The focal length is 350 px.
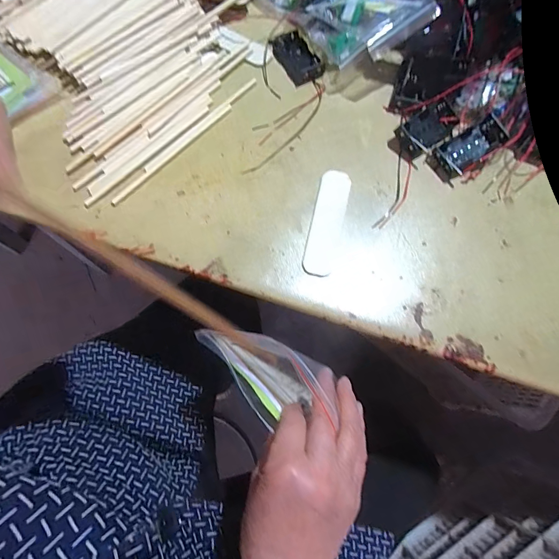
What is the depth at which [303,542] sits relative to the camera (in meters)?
0.225

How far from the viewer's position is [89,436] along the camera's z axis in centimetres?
35.7

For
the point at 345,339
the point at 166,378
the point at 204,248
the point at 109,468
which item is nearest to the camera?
the point at 204,248

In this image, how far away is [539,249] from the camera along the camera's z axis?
31.3cm

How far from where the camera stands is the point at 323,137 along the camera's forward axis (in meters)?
0.346

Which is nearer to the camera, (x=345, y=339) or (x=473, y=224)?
(x=473, y=224)

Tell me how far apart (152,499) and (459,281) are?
0.345 meters

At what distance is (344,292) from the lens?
11.72 inches

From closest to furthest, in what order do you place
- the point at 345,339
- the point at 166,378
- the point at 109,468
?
the point at 109,468, the point at 166,378, the point at 345,339

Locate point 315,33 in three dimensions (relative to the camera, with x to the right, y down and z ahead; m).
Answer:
(0.038, -0.265, 0.379)

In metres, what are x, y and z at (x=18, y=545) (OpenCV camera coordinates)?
(-0.122, 0.124, 0.165)

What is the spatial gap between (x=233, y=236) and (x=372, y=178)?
14.3 centimetres

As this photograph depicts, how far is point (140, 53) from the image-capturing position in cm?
35.6

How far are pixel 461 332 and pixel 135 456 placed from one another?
0.331 metres

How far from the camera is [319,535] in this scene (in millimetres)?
226

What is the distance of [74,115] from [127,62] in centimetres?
7.7

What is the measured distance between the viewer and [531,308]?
0.296 metres

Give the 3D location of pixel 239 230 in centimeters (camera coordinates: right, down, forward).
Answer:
(-3.6, -4.4, 31.4)

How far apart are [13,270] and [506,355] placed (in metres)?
1.261

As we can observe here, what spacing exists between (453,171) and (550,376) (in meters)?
0.193

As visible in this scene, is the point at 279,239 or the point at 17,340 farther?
the point at 17,340

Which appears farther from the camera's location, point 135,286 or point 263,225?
point 135,286

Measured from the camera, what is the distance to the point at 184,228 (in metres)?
0.312
